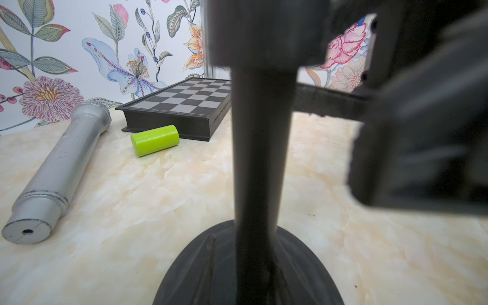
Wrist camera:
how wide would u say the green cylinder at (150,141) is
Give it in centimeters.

2.8 cm

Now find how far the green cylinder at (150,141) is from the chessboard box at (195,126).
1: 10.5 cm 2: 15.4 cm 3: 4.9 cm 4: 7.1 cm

4

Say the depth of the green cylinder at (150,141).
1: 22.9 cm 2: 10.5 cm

1

